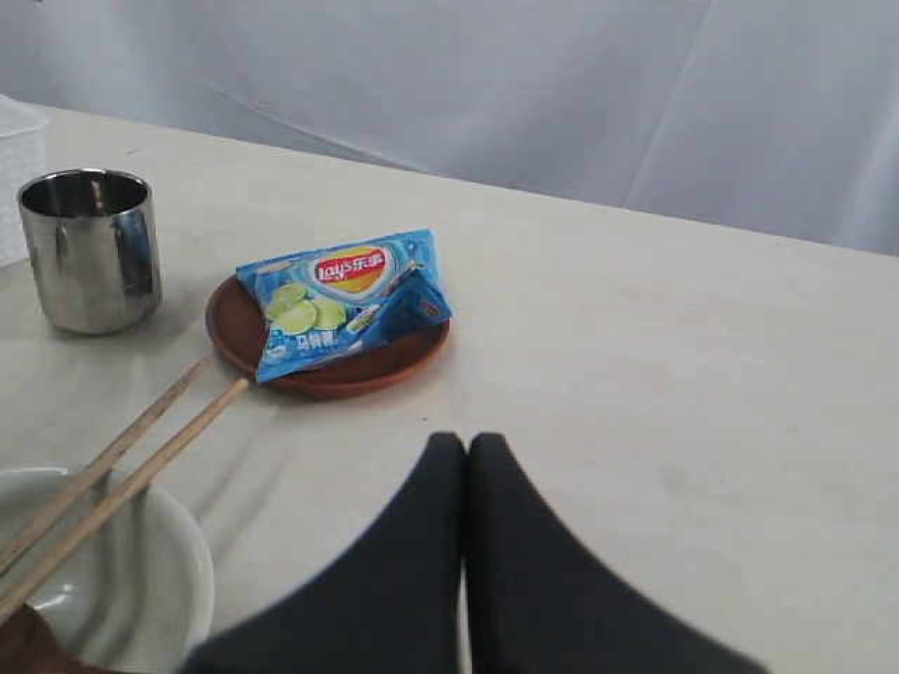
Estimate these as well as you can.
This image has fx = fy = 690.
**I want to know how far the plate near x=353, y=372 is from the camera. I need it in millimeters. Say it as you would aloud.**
four hundred eight millimetres

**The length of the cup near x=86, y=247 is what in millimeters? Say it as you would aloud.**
ninety-nine millimetres

